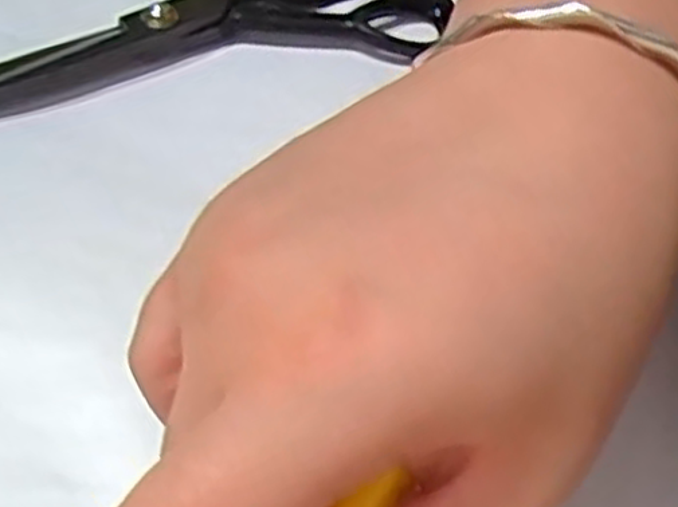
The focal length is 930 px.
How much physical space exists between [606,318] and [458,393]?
3.4 centimetres

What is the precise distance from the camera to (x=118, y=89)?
0.383 m

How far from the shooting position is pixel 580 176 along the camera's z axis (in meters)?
0.168

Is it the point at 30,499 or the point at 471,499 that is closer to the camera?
the point at 471,499

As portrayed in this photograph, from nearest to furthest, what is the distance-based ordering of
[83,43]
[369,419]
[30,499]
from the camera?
1. [369,419]
2. [30,499]
3. [83,43]

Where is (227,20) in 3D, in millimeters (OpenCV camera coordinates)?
(-47, -99, 399)

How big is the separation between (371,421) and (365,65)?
29.3 cm

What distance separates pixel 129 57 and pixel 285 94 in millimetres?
69

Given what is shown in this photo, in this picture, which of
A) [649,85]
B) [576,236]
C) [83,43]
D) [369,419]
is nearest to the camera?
[369,419]

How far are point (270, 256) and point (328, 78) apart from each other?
266mm

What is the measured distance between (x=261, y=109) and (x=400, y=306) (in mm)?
281

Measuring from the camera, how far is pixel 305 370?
0.143 metres

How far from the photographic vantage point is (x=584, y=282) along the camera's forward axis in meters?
0.160

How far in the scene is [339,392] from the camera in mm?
140

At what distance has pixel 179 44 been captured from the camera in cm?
39.2

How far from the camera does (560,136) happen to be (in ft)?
0.566

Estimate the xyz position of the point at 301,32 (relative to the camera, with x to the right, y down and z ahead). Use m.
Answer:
(-0.016, -0.096, 0.408)

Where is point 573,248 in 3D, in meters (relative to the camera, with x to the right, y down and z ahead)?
(0.041, -0.001, 0.161)

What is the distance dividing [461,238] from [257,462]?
0.050m

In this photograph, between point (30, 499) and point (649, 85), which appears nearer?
point (649, 85)

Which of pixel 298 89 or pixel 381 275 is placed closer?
pixel 381 275

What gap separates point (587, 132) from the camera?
17.3 centimetres

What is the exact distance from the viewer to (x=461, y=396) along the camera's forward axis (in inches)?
5.72
